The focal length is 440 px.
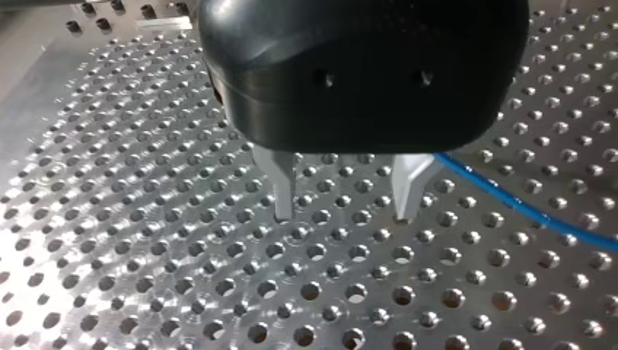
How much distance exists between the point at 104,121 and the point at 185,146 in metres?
0.068

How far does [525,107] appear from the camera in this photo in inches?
9.75

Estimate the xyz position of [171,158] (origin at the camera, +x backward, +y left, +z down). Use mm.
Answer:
(-265, 85, -18)

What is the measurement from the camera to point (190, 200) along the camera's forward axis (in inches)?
9.54

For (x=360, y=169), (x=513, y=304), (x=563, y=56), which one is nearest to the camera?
(x=513, y=304)

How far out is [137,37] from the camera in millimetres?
360

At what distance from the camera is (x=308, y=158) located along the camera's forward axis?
0.248m

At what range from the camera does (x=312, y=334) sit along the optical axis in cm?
18.8

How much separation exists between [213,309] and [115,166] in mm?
121

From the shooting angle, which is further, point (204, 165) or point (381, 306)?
point (204, 165)

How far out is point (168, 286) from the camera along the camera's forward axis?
211 mm

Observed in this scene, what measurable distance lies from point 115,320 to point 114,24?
0.277 metres

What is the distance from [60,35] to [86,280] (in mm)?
261

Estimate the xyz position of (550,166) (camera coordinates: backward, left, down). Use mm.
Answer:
(-221, -117, -11)

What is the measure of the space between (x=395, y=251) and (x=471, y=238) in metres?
0.035

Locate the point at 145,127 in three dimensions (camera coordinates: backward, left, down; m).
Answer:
(-0.285, 0.109, -0.039)

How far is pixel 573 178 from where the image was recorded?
21.5cm

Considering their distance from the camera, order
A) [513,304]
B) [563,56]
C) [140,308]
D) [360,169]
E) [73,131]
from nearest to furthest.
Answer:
1. [513,304]
2. [140,308]
3. [360,169]
4. [563,56]
5. [73,131]

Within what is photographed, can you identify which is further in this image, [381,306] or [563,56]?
[563,56]

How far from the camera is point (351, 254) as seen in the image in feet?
0.685

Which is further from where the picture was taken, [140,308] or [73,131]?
[73,131]

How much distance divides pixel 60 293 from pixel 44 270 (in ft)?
0.065

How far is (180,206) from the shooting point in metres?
0.240
